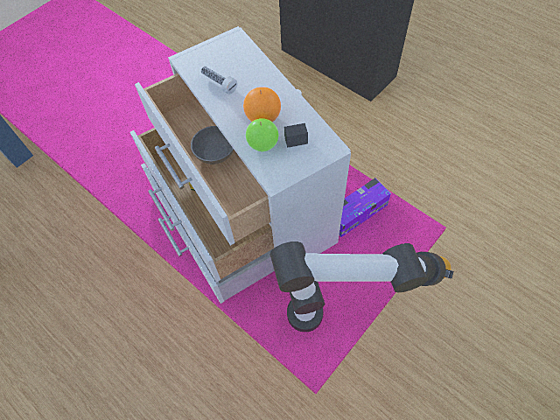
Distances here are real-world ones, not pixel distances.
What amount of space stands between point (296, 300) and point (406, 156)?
1.70 metres

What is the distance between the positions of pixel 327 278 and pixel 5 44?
172.9 cm

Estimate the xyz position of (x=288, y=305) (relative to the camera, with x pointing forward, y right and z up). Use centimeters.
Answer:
(128.7, 2.3, -26.1)

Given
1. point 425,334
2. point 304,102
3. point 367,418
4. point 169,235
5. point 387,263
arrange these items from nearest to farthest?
point 387,263, point 304,102, point 169,235, point 367,418, point 425,334

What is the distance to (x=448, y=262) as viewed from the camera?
124.9 centimetres

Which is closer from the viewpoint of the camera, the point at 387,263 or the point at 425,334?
the point at 387,263

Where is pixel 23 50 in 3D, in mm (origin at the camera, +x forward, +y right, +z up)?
(1895, -1027, 639)

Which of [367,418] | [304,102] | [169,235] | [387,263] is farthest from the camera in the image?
[367,418]

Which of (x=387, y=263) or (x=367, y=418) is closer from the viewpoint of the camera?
(x=387, y=263)

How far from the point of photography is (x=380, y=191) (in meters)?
1.41

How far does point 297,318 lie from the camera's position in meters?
1.26

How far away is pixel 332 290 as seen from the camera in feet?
4.39

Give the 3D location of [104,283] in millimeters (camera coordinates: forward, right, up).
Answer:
(2295, -850, -358)

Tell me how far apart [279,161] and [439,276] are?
0.48 m

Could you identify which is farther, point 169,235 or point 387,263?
point 169,235

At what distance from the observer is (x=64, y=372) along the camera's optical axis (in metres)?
2.09

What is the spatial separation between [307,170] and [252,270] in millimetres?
384

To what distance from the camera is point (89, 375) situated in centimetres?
208.0

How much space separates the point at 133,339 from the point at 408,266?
1.56 meters

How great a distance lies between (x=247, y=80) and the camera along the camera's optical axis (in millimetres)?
1150

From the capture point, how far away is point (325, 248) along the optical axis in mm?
1396

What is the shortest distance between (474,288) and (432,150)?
80.4cm

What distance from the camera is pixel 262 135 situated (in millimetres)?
987
